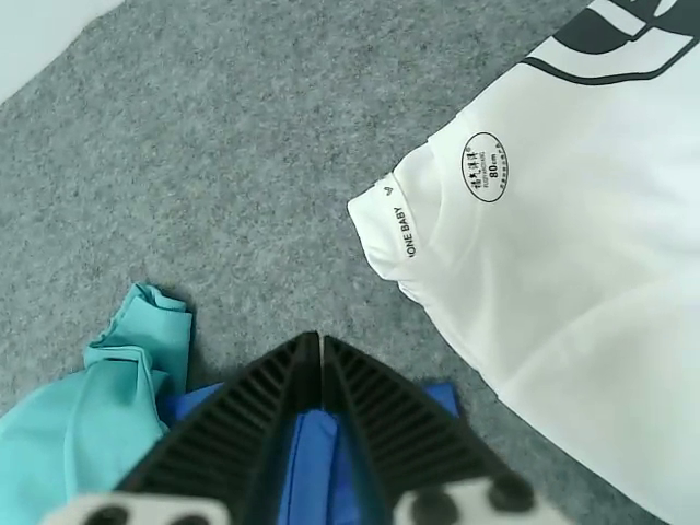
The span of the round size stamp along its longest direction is 33 mm.
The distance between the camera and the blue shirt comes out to 230 mm.
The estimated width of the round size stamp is 20 mm.
